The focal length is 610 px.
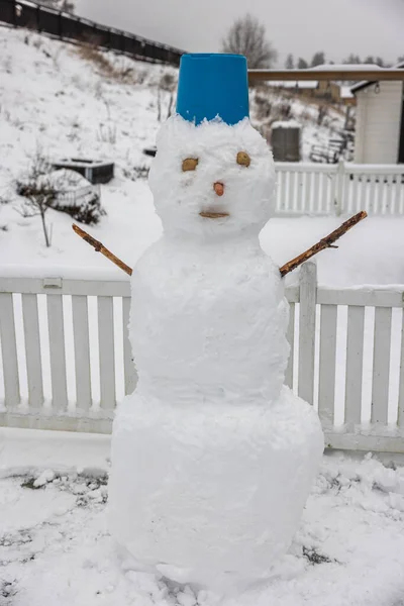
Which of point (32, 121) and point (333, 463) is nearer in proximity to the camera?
point (333, 463)

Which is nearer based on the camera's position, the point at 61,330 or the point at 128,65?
the point at 61,330

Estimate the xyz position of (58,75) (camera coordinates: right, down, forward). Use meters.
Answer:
(-4.85, -7.67, 20.61)

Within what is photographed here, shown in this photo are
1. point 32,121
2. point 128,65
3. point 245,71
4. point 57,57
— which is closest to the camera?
point 245,71

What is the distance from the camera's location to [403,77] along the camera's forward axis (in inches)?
478

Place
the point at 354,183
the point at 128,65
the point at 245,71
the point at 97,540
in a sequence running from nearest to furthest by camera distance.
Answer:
the point at 245,71, the point at 97,540, the point at 354,183, the point at 128,65

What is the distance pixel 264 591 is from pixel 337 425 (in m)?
1.32

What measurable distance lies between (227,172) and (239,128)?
0.20 m

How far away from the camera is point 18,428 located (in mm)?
3842

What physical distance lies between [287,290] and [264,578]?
1549 mm

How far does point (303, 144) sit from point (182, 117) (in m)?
24.7

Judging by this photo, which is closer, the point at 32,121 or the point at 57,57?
the point at 32,121

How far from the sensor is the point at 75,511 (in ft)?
10.1

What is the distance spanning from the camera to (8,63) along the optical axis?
19.3m

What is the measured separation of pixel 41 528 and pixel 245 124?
6.84 ft

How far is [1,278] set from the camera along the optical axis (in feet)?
11.8

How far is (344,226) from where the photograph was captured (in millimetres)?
2496

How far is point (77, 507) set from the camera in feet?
10.2

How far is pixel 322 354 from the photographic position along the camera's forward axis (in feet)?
11.4

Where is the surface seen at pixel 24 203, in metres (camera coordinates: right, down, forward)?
(-2.95, -1.66, 10.18)

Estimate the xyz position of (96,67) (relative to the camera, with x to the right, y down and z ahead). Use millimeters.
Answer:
(-4068, -9089, 23578)

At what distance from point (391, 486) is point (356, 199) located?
350 inches

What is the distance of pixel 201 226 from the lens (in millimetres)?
2334
